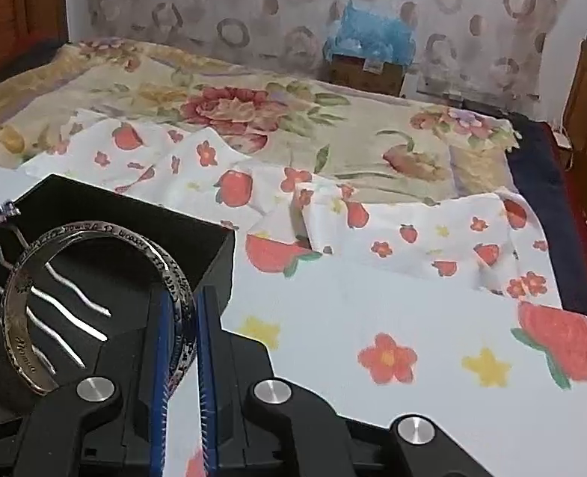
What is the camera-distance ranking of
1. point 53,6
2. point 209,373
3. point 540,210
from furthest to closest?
point 53,6
point 540,210
point 209,373

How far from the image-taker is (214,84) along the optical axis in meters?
1.22

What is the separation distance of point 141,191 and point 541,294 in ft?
2.25

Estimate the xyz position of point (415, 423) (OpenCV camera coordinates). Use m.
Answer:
(0.023, 0.032, 0.075)

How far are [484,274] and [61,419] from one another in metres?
0.67

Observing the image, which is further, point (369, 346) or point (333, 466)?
point (369, 346)

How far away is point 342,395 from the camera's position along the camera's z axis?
0.24 meters

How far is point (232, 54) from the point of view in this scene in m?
2.00

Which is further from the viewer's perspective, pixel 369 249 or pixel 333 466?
pixel 369 249

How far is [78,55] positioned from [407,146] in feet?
3.10

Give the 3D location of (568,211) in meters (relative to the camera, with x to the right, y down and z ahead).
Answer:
(0.644, -0.041, 0.926)

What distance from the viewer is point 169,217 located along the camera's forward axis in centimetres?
24.2

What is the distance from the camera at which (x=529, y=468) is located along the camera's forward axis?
0.21 m

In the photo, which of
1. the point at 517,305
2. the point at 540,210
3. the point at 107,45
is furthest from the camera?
the point at 107,45

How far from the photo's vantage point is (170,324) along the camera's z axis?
0.342ft

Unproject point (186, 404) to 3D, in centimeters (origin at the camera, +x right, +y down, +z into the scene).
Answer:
(-5.0, 8.5, 22.0)

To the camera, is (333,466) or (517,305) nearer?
(333,466)

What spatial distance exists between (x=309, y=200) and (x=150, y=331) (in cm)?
60.7

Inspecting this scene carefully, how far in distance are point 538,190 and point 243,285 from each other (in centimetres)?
92.9

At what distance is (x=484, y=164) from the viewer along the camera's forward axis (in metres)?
1.06

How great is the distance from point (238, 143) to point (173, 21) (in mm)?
1296

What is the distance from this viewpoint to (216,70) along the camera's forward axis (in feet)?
4.22

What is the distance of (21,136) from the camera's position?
81.7 centimetres
